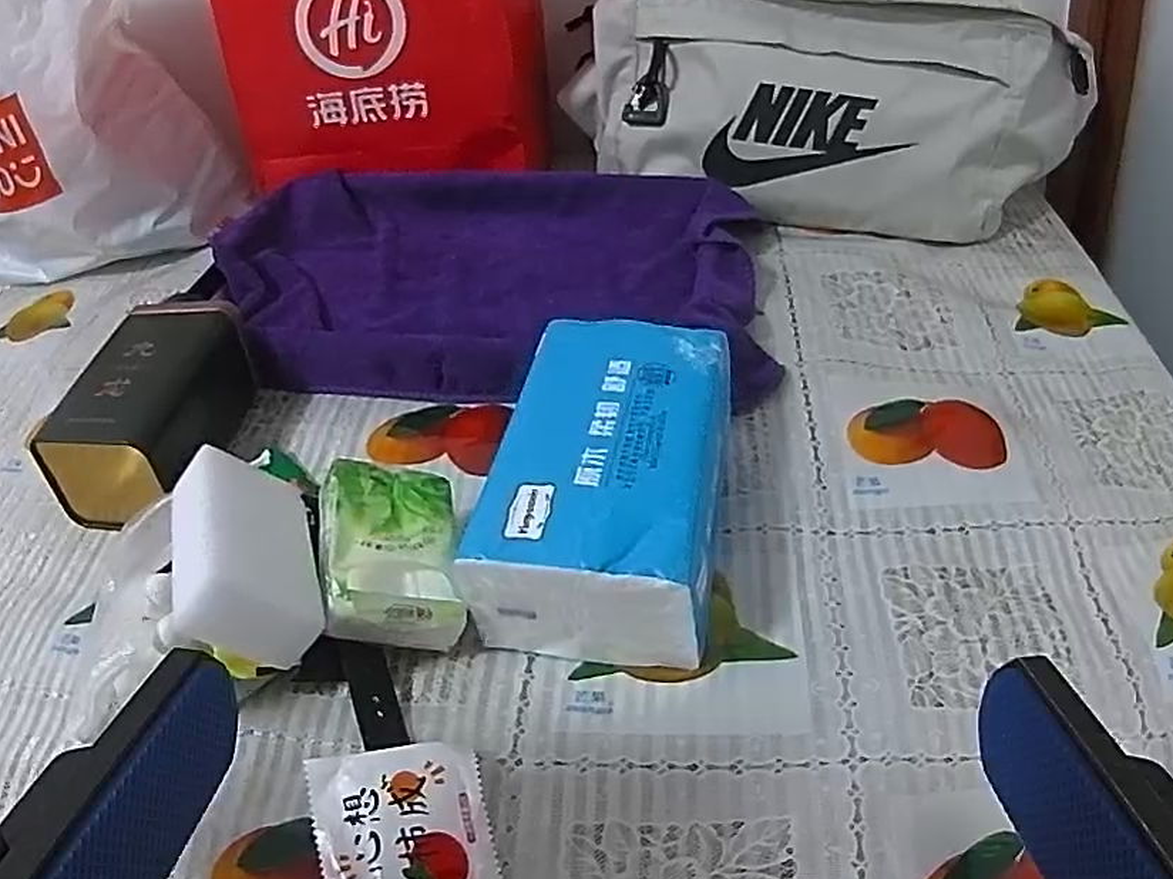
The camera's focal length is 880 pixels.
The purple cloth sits 558 mm from the camera.
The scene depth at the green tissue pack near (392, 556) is 329 mm.
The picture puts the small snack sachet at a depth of 271 mm.
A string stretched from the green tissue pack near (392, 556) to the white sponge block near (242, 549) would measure 60 mm.
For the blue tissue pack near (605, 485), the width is 90 mm.
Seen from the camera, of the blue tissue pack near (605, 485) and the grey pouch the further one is the grey pouch.
